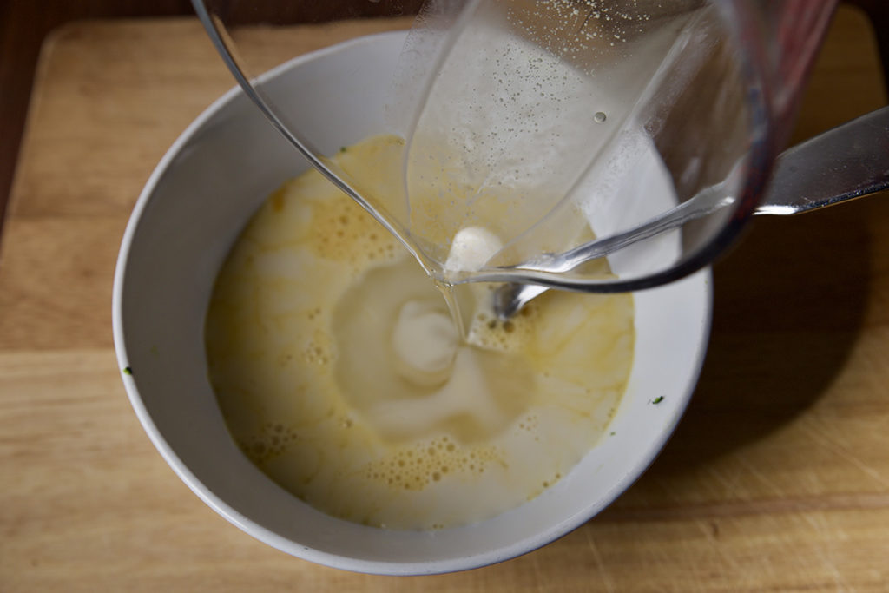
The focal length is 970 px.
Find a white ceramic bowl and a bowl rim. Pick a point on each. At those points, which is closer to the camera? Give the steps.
White ceramic bowl: pixel (185, 286), depth ≈ 28.6 cm
Bowl rim: pixel (276, 537), depth ≈ 23.9 cm
Compare the depths: 23.9 < 28.6
Answer: bowl rim
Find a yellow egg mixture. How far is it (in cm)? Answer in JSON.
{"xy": [401, 364], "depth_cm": 29.8}
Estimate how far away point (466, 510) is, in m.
0.271
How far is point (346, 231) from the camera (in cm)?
30.9
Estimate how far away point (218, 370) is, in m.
0.289
